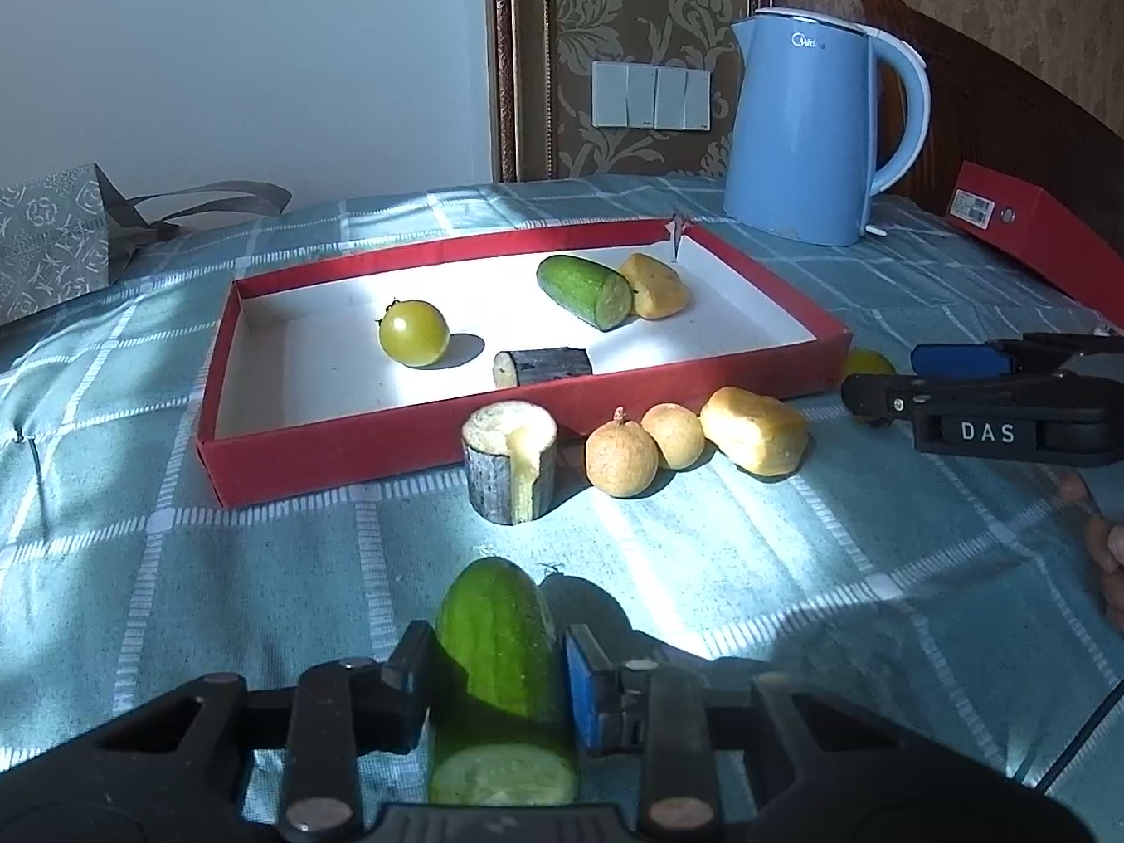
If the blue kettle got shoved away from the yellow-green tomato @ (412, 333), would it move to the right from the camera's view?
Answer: Yes.
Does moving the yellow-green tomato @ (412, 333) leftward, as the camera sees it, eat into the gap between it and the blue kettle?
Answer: No.
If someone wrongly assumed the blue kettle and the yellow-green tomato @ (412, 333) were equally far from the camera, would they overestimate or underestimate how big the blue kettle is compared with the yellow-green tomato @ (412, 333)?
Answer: Underestimate.
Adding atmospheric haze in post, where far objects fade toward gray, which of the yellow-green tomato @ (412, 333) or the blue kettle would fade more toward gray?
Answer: The blue kettle.
